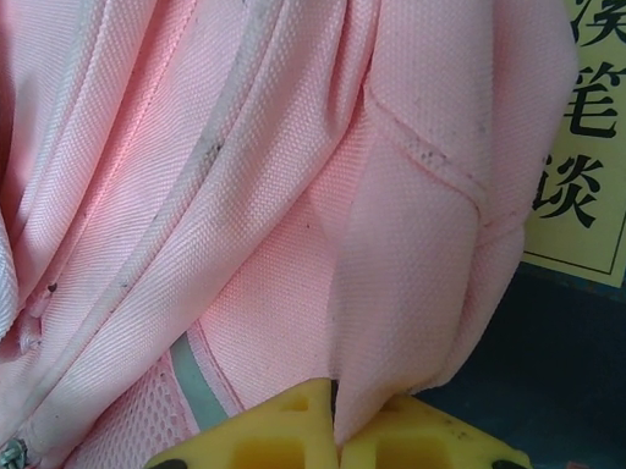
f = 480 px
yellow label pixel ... (615, 86)
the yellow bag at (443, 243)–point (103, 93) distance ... not found
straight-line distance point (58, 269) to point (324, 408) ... 8.9 cm
